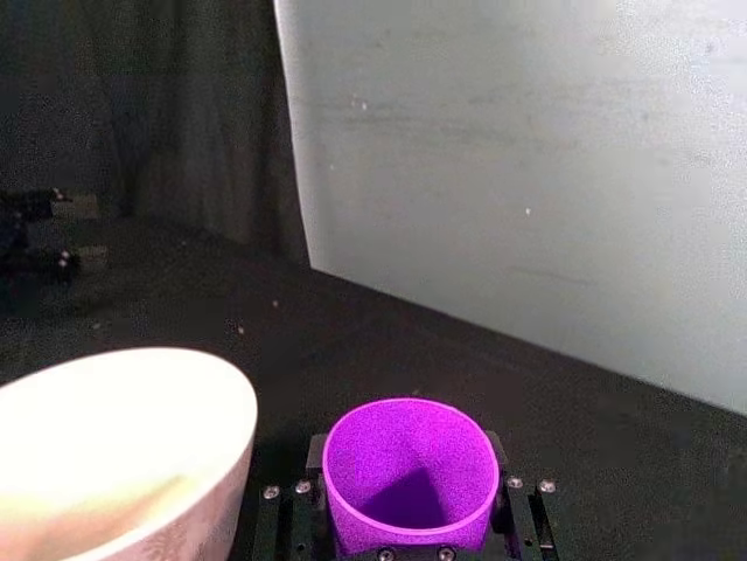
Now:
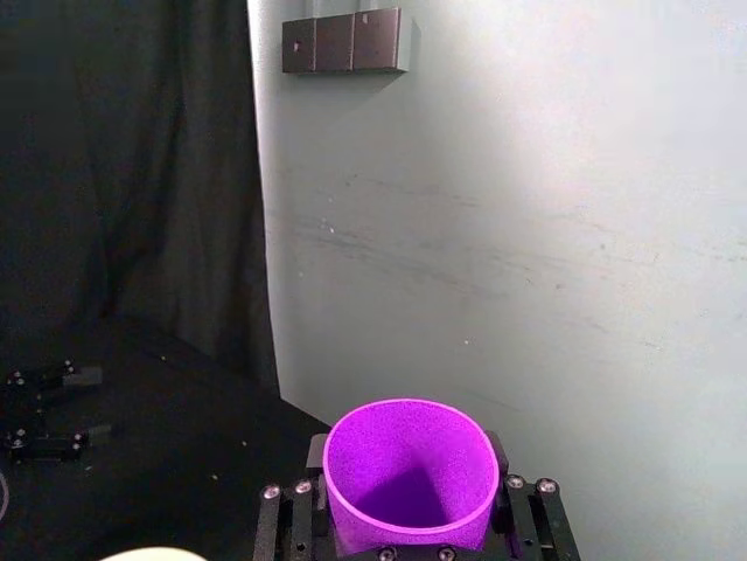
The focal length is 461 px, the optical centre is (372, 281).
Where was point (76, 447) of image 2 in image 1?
[63, 263]
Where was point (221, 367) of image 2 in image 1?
[247, 247]
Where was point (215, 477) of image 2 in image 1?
[241, 331]
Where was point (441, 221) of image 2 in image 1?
[493, 65]
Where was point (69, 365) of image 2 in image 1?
[58, 192]
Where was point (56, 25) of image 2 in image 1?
out of view
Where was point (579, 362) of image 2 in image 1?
[674, 211]
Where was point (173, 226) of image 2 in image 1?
[188, 115]
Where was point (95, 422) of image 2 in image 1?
[107, 292]
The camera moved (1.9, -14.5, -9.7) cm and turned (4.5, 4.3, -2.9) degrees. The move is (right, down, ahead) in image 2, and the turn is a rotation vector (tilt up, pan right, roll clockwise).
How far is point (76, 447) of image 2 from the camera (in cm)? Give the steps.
Match in image 1: (63, 263)
Lens distortion: small
Corrected for the turn = (63, 263) rotated by (-4.5, -4.3, 2.9) degrees = (11, 282)
Parallax in y = 282 − 447 = -165 px
Pixels from centre = 282 − 281 = 1 px
Depth = (focal length × move down − pixels from centre × move ahead) / parallax = (461 × (-14.5) − 1 × (-9.7)) / (-165) = (-6684.5 − (-9.7)) / (-165) = -6674.8 / (-165) = 40.5 cm
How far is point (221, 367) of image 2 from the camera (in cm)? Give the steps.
Match in image 1: (247, 247)
Lens distortion: small
Corrected for the turn = (247, 247) rotated by (-4.5, -4.3, 2.9) degrees = (211, 276)
Parallax in y = 276 − 367 = -91 px
Pixels from centre = 276 − 281 = -5 px
Depth = (focal length × move down − pixels from centre × move ahead) / parallax = (461 × (-14.5) − (-5) × (-9.7)) / (-91) = (-6684.5 − 48.5) / (-91) = -6733 / (-91) = 74.0 cm
